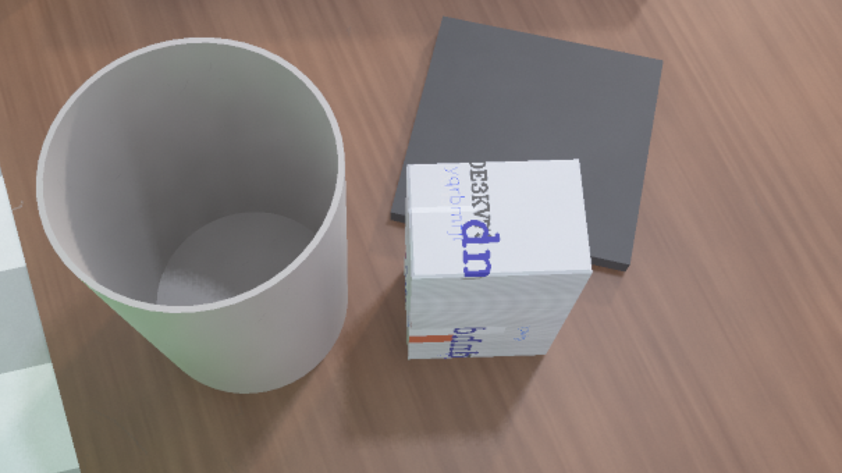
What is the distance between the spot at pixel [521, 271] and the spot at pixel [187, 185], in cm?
~13.1 cm.
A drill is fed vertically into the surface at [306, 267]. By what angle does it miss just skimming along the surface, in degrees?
~1 degree.
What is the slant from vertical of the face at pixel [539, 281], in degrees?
~0 degrees.
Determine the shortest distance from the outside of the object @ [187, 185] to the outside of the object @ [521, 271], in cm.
~1.8 cm.
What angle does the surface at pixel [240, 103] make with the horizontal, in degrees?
~88 degrees.
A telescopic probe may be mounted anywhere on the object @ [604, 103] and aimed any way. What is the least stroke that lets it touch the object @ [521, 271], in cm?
~0.5 cm.
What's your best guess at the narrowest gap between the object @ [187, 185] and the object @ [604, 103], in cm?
~2.5 cm.
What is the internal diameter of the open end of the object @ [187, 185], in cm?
~7.8 cm.
